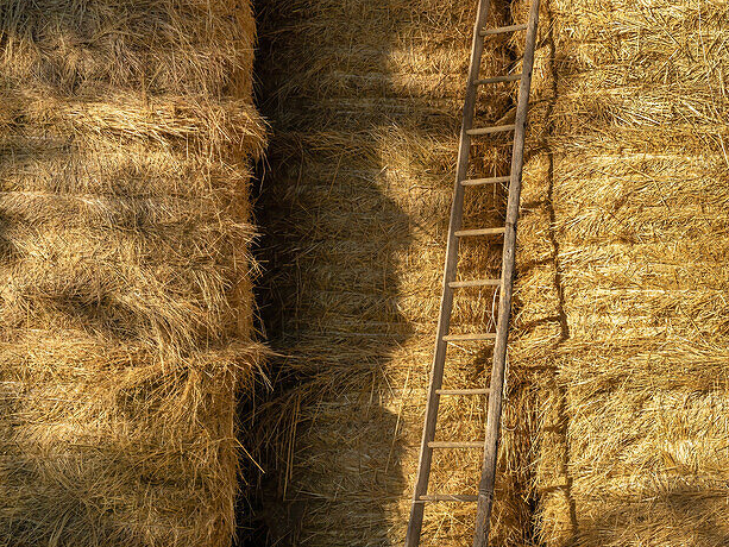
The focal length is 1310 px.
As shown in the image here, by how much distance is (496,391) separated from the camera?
6.17 meters

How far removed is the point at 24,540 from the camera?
5.53m

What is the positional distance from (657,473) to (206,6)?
297 cm

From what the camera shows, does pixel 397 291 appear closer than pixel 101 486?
No

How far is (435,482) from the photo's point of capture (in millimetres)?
6414

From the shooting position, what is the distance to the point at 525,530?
258 inches

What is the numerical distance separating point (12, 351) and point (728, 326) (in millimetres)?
3293

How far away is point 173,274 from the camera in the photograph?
575 cm

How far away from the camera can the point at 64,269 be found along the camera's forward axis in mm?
5646

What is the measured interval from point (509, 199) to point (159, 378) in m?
1.93

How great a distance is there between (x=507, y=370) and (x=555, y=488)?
606 mm

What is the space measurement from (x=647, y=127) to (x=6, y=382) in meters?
3.20

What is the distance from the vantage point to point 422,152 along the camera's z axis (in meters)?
6.64

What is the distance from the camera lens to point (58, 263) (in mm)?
5649

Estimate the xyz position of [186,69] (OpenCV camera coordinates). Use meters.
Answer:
(-0.80, -0.92, 5.88)

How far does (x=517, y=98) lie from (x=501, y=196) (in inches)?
20.5

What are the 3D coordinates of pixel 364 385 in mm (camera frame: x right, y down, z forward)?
(-1, 551, 6450)

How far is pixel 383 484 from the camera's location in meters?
6.38

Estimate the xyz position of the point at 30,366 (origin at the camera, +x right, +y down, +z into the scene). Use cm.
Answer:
(-143, 40, 558)
